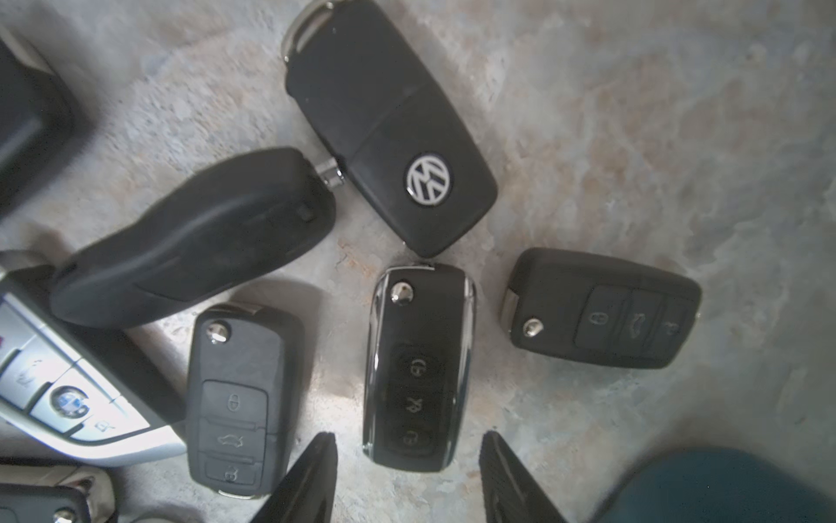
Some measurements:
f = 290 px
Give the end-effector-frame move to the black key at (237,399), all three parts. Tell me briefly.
Should be 5.4 cm left, 1.3 cm up and 0.5 cm forward.

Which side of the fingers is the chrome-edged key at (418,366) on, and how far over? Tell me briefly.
From here, 0.3 cm right.

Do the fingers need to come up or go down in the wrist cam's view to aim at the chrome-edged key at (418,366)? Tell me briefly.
I'd say up.

